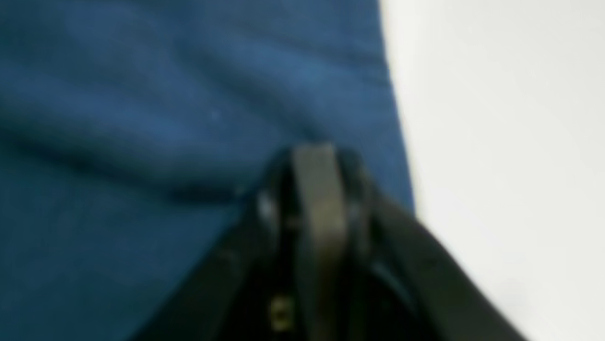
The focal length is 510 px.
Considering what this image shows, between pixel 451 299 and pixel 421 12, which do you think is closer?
pixel 451 299

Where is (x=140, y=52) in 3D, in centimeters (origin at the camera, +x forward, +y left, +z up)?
(12.7, 3.8, 2.8)

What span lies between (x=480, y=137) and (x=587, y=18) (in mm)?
39

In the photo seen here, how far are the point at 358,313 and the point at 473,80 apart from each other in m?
0.06

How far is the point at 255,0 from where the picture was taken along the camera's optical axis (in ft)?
0.43

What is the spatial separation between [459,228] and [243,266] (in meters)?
0.05

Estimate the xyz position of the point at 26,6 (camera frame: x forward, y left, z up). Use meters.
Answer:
(0.127, 0.065, 0.038)

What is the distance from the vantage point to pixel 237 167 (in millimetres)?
119

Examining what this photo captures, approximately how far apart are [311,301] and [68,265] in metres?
0.06

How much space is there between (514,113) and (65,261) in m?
0.11

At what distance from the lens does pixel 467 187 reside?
4.44 inches

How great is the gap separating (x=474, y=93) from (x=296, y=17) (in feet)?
0.15

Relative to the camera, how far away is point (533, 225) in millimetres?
111

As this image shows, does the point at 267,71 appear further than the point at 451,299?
Yes

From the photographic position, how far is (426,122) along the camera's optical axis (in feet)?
0.38

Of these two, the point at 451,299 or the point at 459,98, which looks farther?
the point at 459,98

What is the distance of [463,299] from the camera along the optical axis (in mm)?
72

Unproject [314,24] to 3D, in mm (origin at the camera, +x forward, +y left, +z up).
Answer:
(129, -3, 35)

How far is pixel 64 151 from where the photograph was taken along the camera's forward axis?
114 mm

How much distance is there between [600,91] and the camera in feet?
0.39

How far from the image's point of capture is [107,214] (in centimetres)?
11.6
